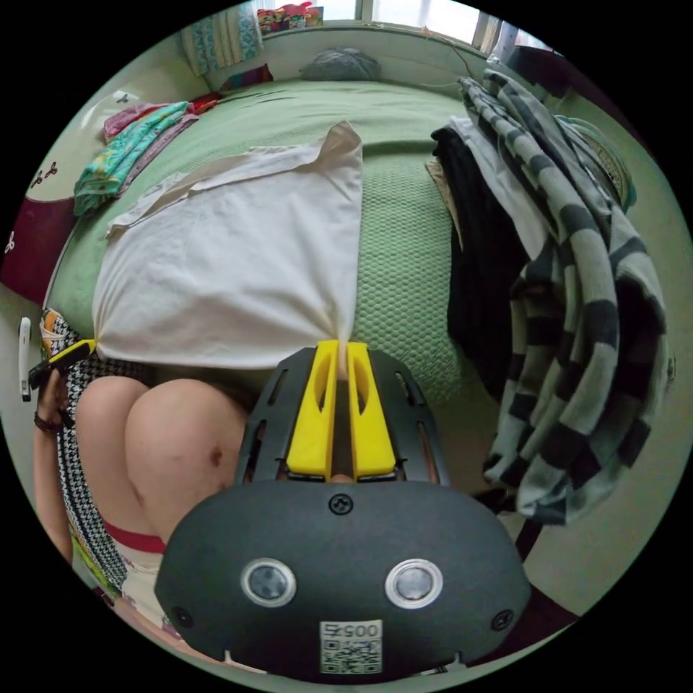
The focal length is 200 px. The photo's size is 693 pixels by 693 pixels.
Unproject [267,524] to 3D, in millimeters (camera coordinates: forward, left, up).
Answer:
(38, 21, -45)

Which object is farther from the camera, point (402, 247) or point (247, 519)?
point (402, 247)

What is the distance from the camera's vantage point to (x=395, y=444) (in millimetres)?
66

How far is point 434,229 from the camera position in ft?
0.632

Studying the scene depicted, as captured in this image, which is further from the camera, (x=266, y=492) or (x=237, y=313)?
(x=237, y=313)

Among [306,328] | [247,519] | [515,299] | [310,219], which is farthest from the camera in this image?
[310,219]

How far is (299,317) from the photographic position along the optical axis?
0.568ft

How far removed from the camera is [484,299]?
5.25 inches

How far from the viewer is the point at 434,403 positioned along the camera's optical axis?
0.579ft

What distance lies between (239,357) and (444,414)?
0.665 ft

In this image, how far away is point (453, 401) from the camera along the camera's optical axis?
0.175 metres

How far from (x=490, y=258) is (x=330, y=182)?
8.27 inches

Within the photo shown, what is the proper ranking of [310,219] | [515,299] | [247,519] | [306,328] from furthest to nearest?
[310,219], [306,328], [515,299], [247,519]

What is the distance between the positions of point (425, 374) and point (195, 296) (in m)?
0.243

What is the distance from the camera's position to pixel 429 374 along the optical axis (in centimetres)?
17.3

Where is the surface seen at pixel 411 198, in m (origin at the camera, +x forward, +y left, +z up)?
(0.198, -0.076, 0.183)

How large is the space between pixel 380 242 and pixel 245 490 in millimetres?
217

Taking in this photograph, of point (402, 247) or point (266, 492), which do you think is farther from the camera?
point (402, 247)

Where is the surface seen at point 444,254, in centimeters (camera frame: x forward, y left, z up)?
(18.6, -10.1, 10.1)

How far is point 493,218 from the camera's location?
107 millimetres

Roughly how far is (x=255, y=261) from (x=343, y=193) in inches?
5.15

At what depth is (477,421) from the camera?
179mm

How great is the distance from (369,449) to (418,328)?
134 millimetres
